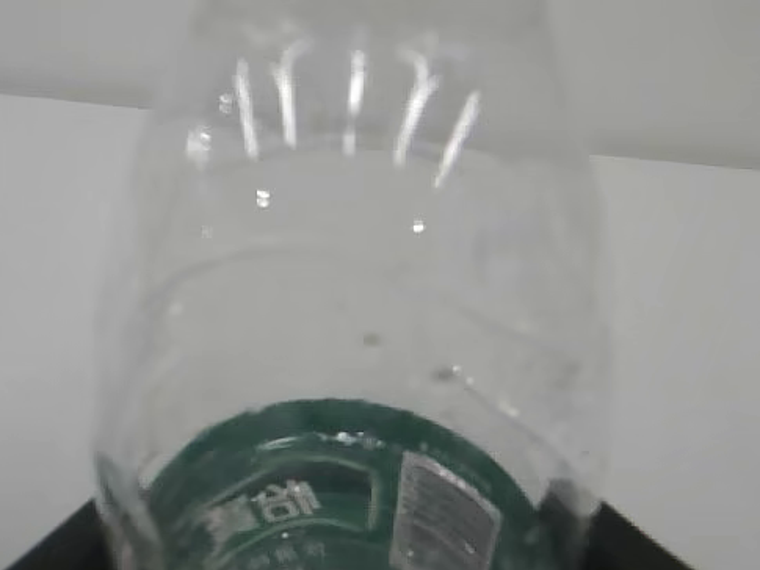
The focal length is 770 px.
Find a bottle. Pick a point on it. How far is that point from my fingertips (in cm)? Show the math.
Where the fingertips would meet: at (334, 508), depth ≈ 12.1 cm
Bottle: at (354, 313), depth ≈ 28.8 cm
Forward = object depth − fingertip depth = 28.8 − 12.1 = 16.7 cm
Right of the fingertips ≈ 0.6 cm
Down from the fingertips ≈ -3.8 cm
Distance = √(forward² + right² + down²) = √(16.7² + 0.6² + (-3.8)²) = 17.1 cm
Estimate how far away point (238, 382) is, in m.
0.258
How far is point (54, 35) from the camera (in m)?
0.415
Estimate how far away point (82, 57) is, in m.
0.421
